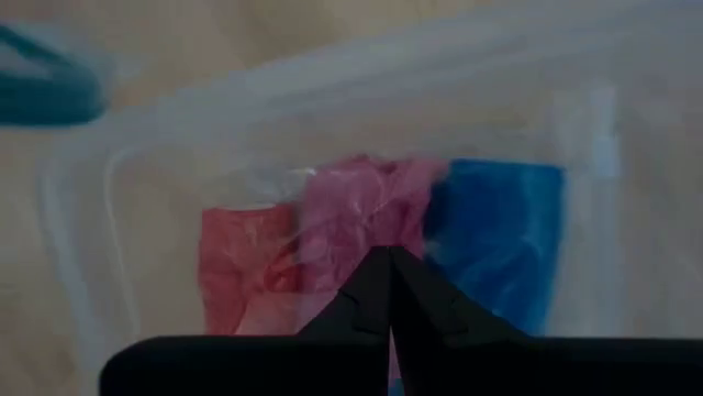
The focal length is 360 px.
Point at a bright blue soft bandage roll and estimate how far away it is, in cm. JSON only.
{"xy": [494, 210], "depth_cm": 11.9}
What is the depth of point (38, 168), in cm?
20.8
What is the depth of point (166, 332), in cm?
20.0
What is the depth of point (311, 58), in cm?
15.6
